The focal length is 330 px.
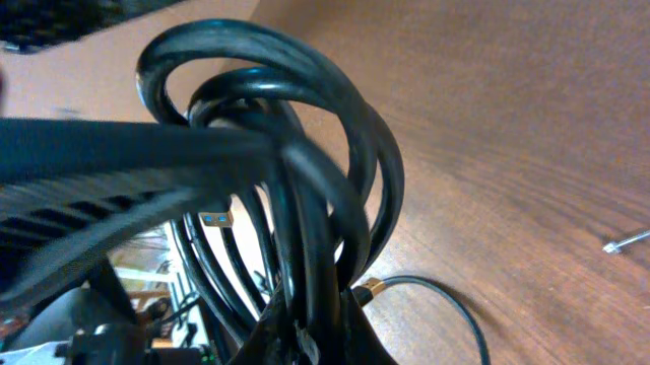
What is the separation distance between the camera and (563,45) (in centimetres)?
25.1

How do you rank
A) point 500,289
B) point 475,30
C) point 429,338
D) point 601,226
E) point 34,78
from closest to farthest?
point 601,226 < point 500,289 < point 429,338 < point 475,30 < point 34,78

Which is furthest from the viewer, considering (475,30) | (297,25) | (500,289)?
(297,25)

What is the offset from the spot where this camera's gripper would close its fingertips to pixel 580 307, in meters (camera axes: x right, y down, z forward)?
(0.154, 0.041, 0.099)

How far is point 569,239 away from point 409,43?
25.7 cm

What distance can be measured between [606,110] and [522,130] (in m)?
0.050

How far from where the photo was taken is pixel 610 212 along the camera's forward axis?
19.9 centimetres

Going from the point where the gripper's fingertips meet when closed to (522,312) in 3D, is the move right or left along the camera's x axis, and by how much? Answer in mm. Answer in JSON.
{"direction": "right", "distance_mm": 131}

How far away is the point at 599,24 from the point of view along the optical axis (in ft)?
0.779

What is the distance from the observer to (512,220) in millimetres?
235

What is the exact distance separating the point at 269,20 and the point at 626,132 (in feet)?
2.069

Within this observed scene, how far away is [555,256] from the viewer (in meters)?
0.211

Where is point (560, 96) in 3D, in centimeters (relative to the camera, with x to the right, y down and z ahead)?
(17.5, -6.2, 24.0)

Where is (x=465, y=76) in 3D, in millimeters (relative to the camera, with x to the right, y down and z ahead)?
(132, -97, 303)

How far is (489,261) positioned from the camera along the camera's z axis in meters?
0.237

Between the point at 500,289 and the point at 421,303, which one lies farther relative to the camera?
the point at 421,303

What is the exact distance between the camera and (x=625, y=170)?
0.657 ft

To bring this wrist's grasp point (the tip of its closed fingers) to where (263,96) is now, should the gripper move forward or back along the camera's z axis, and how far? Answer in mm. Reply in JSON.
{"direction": "back", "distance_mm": 17}

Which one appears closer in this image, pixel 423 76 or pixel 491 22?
pixel 491 22

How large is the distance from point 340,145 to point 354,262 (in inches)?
12.46

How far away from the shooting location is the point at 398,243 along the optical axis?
29.5 centimetres

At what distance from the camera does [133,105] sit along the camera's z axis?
718 millimetres

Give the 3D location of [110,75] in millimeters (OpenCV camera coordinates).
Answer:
(-437, -218, 674)

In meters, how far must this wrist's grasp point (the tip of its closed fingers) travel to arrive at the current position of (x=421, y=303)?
0.196

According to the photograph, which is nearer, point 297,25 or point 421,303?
point 421,303

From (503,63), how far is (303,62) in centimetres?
27.6
